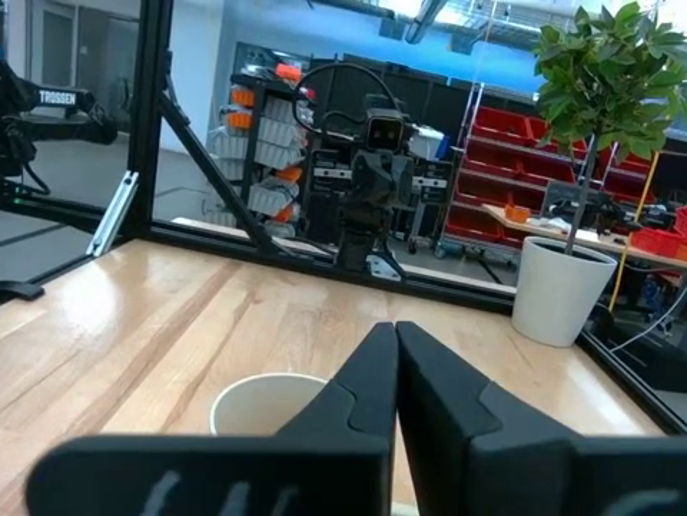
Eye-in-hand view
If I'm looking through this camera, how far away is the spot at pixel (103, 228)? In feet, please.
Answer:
2.2 feet
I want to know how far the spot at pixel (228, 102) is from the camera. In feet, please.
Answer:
8.8 feet
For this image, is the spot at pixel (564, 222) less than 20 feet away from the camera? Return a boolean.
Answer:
true
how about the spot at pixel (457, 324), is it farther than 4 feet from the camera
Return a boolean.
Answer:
false
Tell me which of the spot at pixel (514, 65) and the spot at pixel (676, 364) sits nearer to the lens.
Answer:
the spot at pixel (676, 364)
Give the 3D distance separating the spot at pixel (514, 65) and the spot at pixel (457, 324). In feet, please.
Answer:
15.0 feet
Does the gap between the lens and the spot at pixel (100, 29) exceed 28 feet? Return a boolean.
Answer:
false
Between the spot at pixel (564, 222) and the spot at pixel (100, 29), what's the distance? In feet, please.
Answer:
16.3 feet
